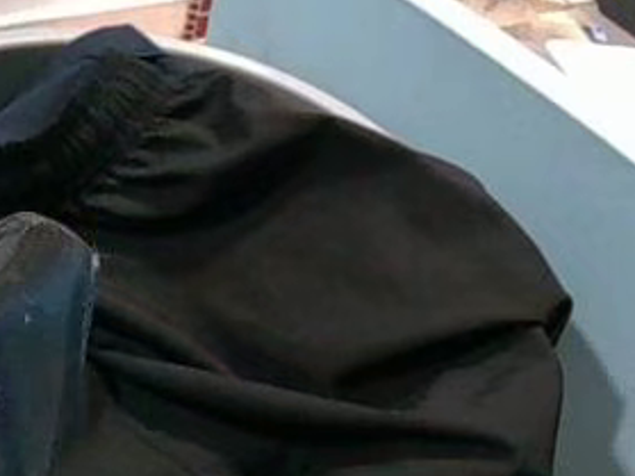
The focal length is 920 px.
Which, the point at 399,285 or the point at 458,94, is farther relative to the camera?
the point at 458,94

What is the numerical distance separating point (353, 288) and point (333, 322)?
1.9cm

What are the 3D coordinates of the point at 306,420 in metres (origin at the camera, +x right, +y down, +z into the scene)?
(-0.004, 0.068, 0.344)

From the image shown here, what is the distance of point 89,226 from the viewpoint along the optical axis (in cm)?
40.0

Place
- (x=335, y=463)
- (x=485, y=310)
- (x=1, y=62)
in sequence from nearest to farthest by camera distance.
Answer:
(x=335, y=463) → (x=485, y=310) → (x=1, y=62)

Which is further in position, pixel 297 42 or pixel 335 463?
pixel 297 42

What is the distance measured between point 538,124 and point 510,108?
0.054 ft

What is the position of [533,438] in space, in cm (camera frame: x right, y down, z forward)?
(7.9, 7.3, 33.4)

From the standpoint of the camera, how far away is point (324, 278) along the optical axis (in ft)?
1.327

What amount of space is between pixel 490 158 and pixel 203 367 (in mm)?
196

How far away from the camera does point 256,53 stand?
1.827 feet

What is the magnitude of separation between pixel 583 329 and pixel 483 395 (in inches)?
5.33

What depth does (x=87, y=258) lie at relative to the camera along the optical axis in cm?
10.4

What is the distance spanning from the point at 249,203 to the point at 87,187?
0.072 metres

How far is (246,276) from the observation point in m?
0.408

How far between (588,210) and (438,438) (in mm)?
167

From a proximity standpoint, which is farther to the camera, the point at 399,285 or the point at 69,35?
the point at 69,35

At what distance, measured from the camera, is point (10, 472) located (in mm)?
82

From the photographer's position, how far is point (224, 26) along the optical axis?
57.0 cm

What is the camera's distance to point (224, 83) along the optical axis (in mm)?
433

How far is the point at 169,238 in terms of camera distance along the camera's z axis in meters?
0.411

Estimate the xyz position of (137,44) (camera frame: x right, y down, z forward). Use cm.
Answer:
(-9.4, -10.2, 47.6)

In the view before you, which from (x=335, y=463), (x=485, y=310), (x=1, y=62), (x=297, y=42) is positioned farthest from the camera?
(x=297, y=42)
